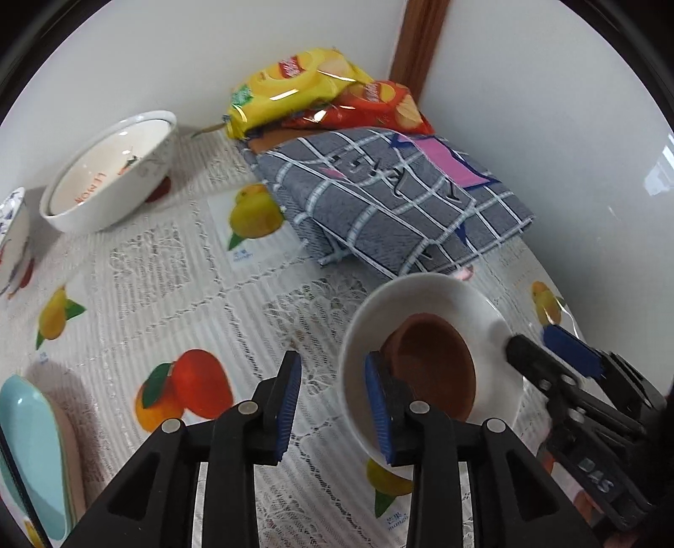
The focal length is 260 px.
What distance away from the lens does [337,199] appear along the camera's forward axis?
174 mm

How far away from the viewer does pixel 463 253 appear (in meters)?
0.222

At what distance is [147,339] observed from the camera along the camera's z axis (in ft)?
0.532

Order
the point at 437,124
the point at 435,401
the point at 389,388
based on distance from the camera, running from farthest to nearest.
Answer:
1. the point at 437,124
2. the point at 435,401
3. the point at 389,388

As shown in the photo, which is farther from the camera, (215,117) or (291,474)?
(215,117)

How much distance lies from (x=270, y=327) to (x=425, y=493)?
0.512ft

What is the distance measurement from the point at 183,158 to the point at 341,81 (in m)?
0.219

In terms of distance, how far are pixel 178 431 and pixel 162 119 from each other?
0.344 metres

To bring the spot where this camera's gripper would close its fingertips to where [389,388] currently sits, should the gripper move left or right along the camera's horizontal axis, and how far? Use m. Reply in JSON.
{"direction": "right", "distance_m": 0.021}

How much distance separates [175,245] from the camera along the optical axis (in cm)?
20.2

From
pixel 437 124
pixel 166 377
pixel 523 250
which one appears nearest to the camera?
pixel 166 377

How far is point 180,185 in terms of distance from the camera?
0.241 m

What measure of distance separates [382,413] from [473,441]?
33 millimetres

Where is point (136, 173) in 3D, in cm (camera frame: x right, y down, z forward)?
(-17.6, -10.8, 16.4)

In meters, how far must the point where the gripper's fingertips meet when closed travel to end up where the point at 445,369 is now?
0.066

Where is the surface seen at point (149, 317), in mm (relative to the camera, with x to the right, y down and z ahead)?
(-147, 19, 170)

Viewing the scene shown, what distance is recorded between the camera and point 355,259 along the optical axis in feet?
0.708

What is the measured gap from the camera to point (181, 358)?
16.2 centimetres

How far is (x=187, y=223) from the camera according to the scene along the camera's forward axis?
21.4cm

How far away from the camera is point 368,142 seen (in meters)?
0.234

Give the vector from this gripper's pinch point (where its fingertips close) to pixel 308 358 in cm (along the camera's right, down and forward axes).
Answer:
(-1.6, 1.0, 4.7)

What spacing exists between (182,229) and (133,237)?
58mm

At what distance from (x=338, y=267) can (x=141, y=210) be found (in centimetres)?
22.4

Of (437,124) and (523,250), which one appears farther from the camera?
(437,124)

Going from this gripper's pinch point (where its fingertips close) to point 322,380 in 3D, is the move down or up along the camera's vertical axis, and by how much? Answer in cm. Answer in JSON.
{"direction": "down", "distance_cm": 2.5}

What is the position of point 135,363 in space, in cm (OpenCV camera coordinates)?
(-15.2, 5.4, 15.2)

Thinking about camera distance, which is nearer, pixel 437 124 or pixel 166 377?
pixel 166 377
